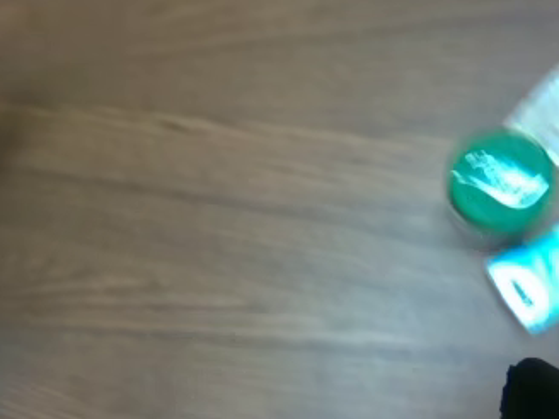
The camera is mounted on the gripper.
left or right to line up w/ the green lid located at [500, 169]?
I'd say right.
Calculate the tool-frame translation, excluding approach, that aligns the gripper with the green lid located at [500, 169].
The gripper should go 16.2 cm to the right and 6.8 cm down.
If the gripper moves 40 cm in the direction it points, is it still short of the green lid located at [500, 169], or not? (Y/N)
N.
